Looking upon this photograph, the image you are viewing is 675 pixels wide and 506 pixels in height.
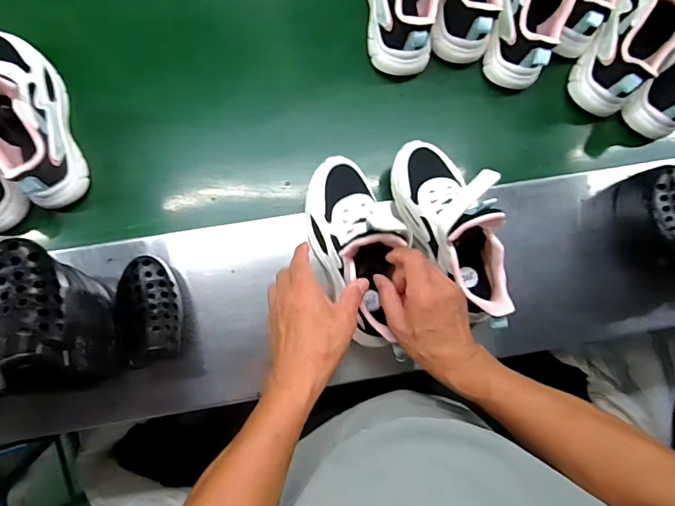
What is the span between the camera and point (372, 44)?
63.7 centimetres

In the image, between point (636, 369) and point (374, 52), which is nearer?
point (374, 52)

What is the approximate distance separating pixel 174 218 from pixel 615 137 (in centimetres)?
69.4

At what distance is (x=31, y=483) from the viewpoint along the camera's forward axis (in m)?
1.201

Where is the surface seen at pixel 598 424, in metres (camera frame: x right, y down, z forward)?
(0.211, 0.140, 0.374)

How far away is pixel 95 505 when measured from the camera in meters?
1.006

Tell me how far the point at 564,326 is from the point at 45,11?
872 mm

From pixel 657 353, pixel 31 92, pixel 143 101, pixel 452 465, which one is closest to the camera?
pixel 452 465

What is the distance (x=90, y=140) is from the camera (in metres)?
0.603

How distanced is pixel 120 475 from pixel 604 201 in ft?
3.922

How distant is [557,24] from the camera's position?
1.985 feet

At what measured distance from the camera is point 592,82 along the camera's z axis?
2.108ft

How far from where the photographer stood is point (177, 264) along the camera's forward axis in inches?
23.07

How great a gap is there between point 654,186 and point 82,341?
0.692 m

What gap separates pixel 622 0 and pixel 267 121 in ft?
1.726

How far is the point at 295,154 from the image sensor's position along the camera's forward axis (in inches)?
26.07

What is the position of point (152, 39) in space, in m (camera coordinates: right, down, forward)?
(-0.275, -0.317, 0.633)

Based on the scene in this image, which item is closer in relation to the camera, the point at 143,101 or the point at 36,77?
the point at 36,77

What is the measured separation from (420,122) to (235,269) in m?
0.358

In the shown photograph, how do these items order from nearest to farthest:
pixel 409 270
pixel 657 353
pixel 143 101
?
pixel 409 270, pixel 143 101, pixel 657 353

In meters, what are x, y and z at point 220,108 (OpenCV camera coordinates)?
(-0.178, -0.218, 0.653)

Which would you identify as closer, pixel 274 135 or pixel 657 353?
pixel 274 135

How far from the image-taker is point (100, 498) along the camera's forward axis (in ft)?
3.324
